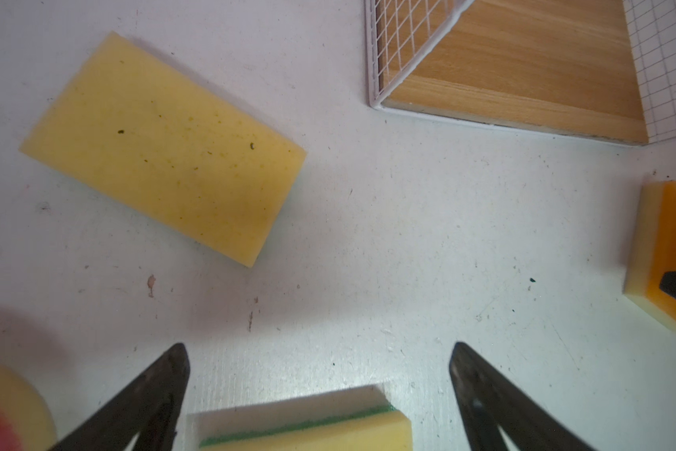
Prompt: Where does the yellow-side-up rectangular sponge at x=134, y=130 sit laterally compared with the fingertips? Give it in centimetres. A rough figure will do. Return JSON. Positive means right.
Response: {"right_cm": -9}

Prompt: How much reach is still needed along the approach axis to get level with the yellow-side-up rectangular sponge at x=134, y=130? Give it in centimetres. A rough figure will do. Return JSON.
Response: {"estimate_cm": 7}

